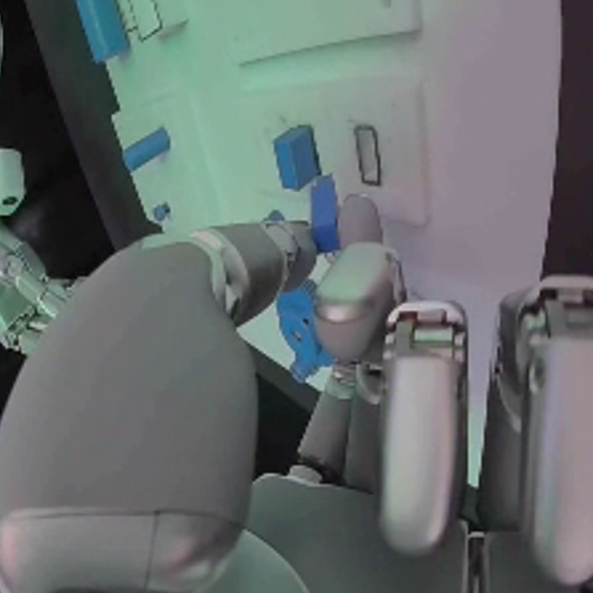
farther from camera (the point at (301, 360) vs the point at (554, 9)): point at (301, 360)
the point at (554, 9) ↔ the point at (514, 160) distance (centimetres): 4.7
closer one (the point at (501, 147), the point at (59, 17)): point at (501, 147)
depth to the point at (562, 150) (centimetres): 10.5
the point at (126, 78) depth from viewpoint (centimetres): 29.1
